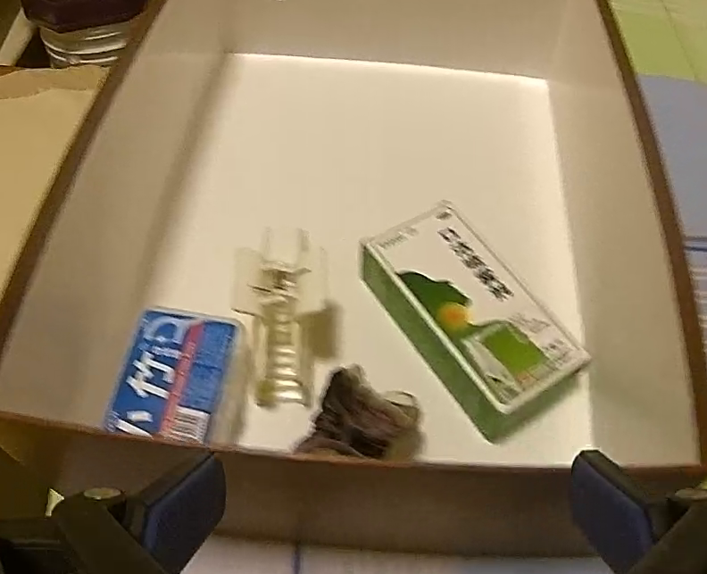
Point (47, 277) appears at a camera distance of 236 mm.
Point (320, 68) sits 454 mm from the camera.
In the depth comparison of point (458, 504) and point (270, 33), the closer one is point (458, 504).
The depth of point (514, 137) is 418 mm.
